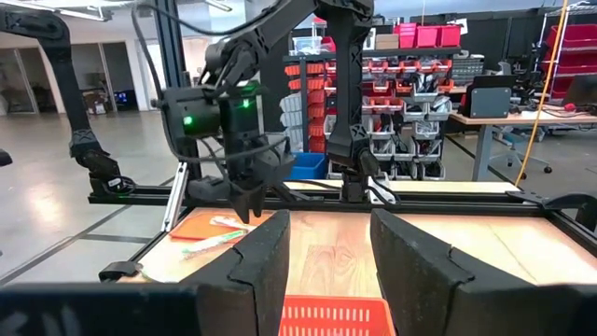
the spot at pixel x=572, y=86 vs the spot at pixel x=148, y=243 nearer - the spot at pixel x=148, y=243
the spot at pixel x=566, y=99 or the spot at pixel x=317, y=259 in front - the spot at pixel x=317, y=259
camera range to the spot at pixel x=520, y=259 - 46 cm
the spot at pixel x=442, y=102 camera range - 202 cm
